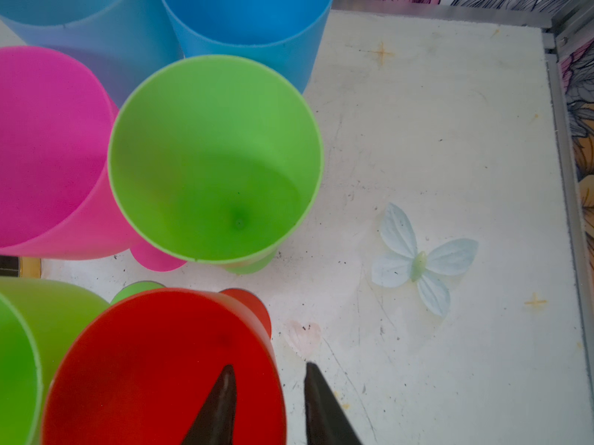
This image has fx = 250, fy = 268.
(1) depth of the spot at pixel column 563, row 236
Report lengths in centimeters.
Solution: about 30.4 cm
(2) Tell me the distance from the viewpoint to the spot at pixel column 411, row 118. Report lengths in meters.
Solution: about 0.311 m
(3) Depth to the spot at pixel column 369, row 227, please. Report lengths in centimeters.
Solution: about 27.6 cm
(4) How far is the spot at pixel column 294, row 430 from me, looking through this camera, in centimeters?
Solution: about 22.5 cm
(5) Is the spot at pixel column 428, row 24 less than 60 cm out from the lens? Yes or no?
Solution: yes
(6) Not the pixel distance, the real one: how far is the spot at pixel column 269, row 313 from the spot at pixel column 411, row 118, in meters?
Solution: about 0.261 m
